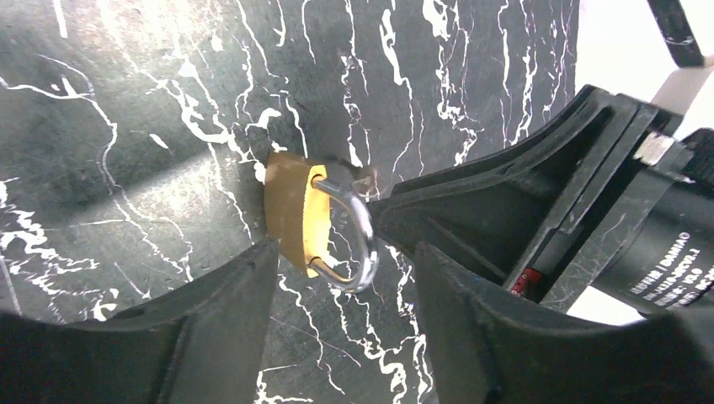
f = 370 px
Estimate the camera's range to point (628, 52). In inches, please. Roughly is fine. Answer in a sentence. The camera sees point (628, 52) at a depth of 17 inches.
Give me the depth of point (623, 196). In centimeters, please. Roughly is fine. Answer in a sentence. Point (623, 196) sits 13 centimeters from the camera.
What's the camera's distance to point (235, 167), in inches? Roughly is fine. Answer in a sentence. Point (235, 167) is at a depth of 9 inches.
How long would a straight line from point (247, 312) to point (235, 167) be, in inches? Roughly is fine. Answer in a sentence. As the crow flies, point (247, 312) to point (235, 167) is 5 inches.
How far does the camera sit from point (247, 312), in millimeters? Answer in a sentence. Point (247, 312) lies at roughly 101 millimeters from the camera.
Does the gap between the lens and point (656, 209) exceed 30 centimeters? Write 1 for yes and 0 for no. 0
